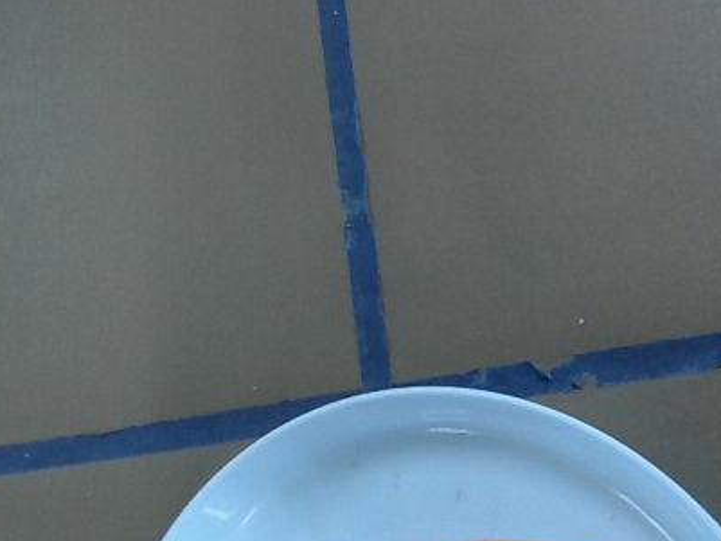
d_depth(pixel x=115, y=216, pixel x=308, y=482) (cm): 6
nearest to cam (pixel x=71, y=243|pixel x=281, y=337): pixel x=281, y=337
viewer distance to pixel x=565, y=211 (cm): 24
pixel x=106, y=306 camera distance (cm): 29
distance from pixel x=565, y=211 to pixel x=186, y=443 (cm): 14
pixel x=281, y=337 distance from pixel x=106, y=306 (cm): 7
